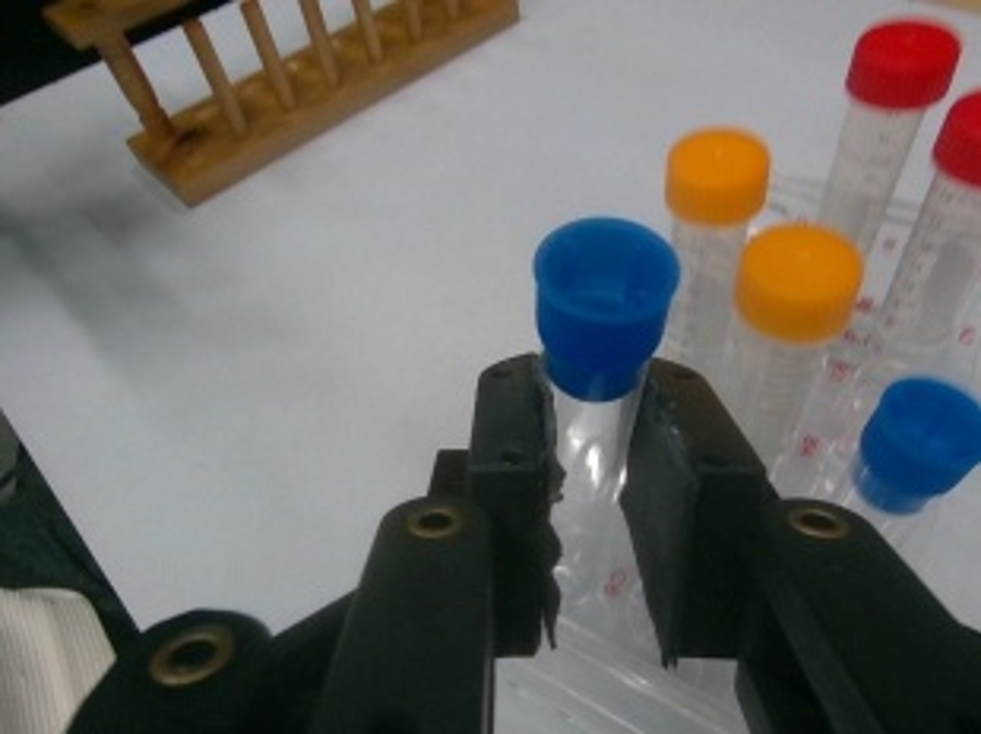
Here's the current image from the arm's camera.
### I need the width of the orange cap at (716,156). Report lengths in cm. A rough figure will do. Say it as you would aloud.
Two centimetres.

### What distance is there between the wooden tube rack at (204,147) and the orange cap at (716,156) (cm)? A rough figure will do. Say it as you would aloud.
Thirty-one centimetres.

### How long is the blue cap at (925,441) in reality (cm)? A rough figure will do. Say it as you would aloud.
Two centimetres.

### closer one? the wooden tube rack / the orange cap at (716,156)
The orange cap.

